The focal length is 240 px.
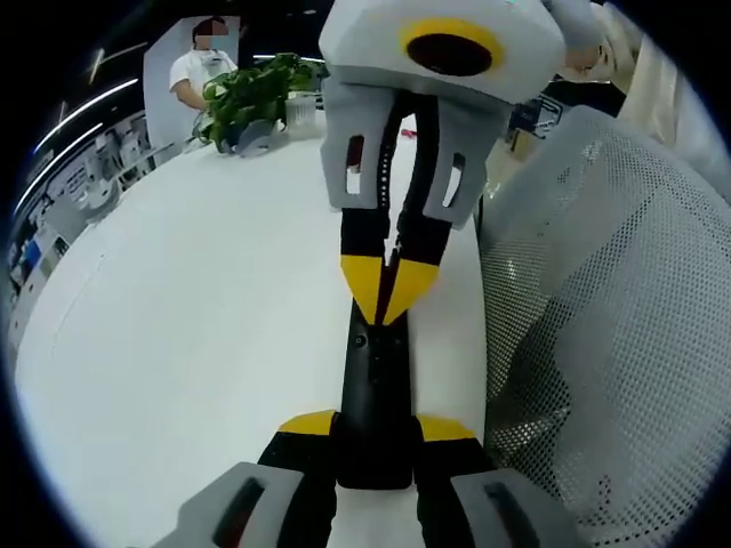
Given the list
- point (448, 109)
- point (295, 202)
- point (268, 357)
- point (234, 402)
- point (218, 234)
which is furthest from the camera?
point (295, 202)

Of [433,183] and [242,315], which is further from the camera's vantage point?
[242,315]

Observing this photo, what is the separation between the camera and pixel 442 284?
0.20 metres

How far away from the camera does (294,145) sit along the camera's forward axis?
1.581ft

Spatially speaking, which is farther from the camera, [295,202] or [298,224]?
[295,202]

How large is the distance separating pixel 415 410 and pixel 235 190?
0.39 m

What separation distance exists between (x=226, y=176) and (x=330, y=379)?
44.9 cm

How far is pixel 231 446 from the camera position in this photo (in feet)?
0.33

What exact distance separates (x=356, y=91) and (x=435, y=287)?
0.503 ft

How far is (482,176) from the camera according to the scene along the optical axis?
0.10 m

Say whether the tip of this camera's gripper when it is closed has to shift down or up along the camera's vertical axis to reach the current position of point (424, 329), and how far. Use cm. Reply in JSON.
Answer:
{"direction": "up", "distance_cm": 2.7}

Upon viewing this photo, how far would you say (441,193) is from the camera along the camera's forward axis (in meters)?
0.10

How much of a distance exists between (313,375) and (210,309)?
0.351 feet

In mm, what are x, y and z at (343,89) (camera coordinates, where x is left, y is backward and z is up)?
(15, -75, 88)

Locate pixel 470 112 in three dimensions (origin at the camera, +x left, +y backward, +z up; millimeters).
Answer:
(-41, -80, 83)

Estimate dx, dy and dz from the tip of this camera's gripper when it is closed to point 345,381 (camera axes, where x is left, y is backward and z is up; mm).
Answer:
(17, -7, 1)

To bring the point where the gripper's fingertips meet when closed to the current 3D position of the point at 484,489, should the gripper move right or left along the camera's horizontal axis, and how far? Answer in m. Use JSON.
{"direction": "right", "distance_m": 0.032}

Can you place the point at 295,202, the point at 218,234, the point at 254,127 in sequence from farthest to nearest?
the point at 254,127 → the point at 295,202 → the point at 218,234

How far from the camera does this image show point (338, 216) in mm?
256

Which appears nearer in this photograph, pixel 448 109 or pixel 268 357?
pixel 448 109

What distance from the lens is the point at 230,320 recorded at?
158 millimetres

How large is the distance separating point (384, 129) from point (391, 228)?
0.519 ft

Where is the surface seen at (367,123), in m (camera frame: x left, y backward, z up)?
(0.005, -0.085, 0.074)

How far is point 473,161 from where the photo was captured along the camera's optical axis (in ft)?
0.31

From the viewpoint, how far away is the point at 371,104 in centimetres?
8.0

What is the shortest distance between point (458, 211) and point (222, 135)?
66.4 centimetres

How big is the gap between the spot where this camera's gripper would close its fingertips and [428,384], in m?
0.04
